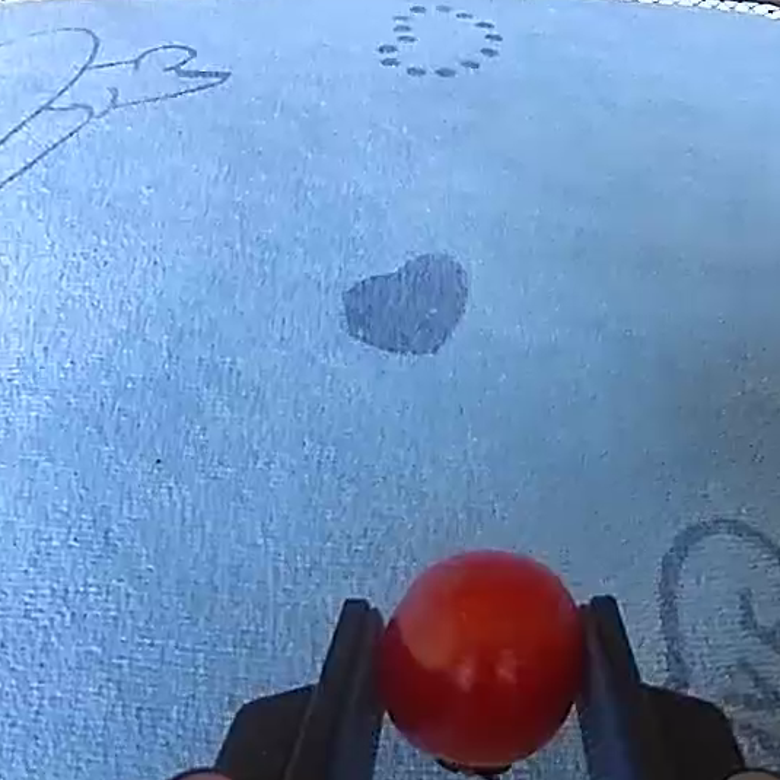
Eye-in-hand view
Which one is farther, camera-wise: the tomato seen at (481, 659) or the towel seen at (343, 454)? The towel is further.
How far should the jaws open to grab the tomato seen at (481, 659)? Just about 2.7 centimeters.
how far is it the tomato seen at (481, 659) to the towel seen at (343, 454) The distance is about 8.8 centimeters.
